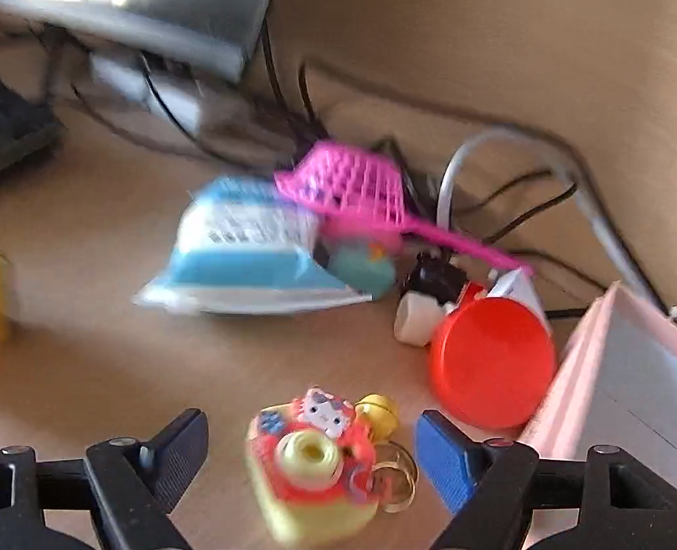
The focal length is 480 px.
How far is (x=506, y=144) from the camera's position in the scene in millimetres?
339

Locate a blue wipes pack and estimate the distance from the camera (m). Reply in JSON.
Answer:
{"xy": [239, 253], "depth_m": 0.214}

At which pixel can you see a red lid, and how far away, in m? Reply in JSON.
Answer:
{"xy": [494, 361], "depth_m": 0.220}

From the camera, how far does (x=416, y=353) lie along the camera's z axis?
0.831 ft

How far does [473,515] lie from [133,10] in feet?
1.177

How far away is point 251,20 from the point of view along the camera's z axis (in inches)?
9.86

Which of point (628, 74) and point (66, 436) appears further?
point (628, 74)

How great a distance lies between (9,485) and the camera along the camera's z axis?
6.7 centimetres

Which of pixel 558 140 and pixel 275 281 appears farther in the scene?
pixel 558 140

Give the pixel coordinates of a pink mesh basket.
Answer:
(350, 181)

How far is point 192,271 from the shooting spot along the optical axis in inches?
8.30

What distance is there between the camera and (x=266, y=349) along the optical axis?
225mm

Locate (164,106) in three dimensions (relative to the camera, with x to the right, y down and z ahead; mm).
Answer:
(-149, -149, 388)

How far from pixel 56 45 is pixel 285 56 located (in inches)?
10.88

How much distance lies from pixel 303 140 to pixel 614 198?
0.253 meters

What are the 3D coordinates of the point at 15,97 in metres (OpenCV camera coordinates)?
(-0.225, -0.130, 0.272)

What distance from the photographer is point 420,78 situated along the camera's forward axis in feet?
1.162

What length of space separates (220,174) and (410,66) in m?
0.169

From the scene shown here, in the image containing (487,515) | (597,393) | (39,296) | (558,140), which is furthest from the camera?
(558,140)

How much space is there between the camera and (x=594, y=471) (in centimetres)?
7.7
